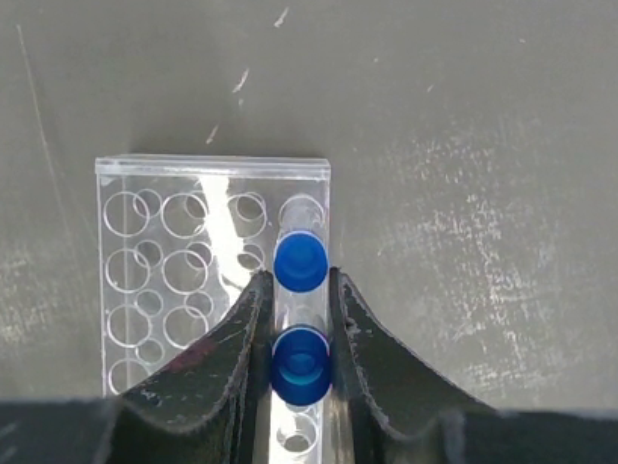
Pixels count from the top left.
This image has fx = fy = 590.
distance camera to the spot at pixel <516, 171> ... 223 millimeters
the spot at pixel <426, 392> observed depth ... 79 millimeters
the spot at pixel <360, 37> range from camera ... 214 millimeters
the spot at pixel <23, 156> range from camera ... 222 millimeters
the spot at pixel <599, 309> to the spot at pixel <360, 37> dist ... 142 millimeters
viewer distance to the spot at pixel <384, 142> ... 221 millimeters
